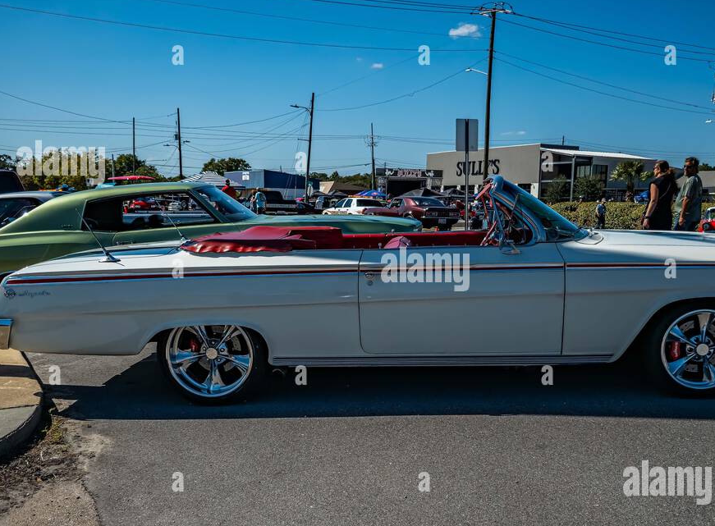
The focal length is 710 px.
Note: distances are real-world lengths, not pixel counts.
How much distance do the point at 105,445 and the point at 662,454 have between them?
3.22 m

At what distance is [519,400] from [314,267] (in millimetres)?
1656

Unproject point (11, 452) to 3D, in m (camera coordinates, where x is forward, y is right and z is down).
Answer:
(4.22, -1.98, 1.10)

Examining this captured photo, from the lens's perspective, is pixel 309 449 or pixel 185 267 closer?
pixel 309 449

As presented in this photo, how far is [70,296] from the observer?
4.92 m

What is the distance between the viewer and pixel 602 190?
61871mm

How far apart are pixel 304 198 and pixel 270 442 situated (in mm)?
41707

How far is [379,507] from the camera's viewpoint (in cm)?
325

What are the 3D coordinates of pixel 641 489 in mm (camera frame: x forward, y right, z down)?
(3302, 1393, 1111)

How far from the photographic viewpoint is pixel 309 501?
3.35 meters

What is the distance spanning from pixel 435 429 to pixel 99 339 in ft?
7.69

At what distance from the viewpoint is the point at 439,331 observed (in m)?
4.59

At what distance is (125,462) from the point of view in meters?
4.02

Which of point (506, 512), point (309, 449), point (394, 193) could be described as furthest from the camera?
point (394, 193)

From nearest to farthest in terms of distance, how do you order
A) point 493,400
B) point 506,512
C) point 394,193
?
point 506,512, point 493,400, point 394,193

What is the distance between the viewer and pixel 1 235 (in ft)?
26.1

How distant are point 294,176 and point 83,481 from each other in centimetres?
5238

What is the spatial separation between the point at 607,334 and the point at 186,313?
2.80m

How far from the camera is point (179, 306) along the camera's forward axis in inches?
189

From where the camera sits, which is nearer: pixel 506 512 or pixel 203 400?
pixel 506 512

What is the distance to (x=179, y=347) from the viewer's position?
196 inches

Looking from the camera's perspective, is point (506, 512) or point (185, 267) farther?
point (185, 267)

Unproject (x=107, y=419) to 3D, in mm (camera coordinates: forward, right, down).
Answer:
(4804, -1642, 1043)
